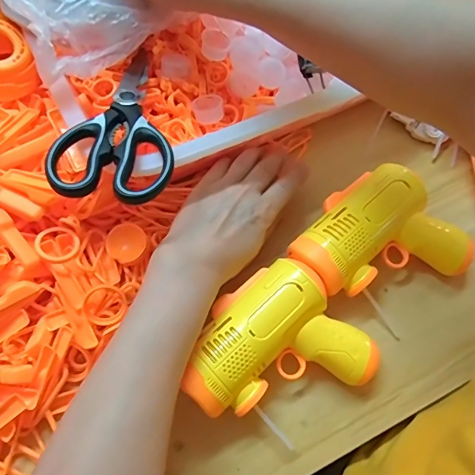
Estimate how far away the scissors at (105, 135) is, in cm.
34.9
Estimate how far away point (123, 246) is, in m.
0.371
